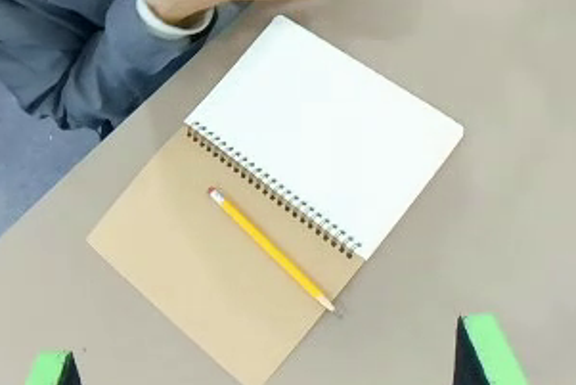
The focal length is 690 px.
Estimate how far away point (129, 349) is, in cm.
56.9
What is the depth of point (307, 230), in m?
0.566
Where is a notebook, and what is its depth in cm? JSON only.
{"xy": [312, 142], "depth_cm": 59.4}
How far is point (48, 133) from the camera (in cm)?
174.1
